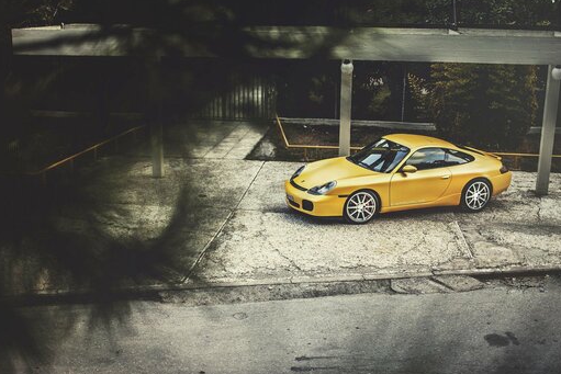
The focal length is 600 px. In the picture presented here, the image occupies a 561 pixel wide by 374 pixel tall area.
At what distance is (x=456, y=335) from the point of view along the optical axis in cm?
647

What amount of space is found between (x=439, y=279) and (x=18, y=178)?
7.27 meters

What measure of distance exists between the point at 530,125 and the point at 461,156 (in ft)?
21.1

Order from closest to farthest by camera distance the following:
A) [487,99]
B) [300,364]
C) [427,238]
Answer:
[300,364], [427,238], [487,99]

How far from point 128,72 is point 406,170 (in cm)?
870

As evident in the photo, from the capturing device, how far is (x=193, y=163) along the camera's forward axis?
4.99 feet

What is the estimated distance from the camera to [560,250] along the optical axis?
8781 millimetres

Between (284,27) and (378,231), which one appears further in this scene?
(378,231)

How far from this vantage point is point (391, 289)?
25.2ft

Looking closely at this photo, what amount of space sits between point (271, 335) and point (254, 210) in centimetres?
418

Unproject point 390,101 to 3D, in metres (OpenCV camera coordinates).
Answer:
(3.13, -2.45, 17.13)

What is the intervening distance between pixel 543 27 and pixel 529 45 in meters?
1.50

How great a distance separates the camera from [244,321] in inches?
266

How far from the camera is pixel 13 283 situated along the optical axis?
1253 mm

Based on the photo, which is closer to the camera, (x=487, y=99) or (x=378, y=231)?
(x=378, y=231)

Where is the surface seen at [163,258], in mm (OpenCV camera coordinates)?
(-279, 169, 1414)

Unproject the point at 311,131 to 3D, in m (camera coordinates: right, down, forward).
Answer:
(0.83, -1.52, 16.25)

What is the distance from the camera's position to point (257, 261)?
27.4 ft

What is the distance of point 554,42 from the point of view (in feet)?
13.5

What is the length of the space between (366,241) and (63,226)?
7946 mm

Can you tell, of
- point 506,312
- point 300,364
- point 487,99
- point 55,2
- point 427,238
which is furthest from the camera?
point 487,99

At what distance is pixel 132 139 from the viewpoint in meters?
1.47
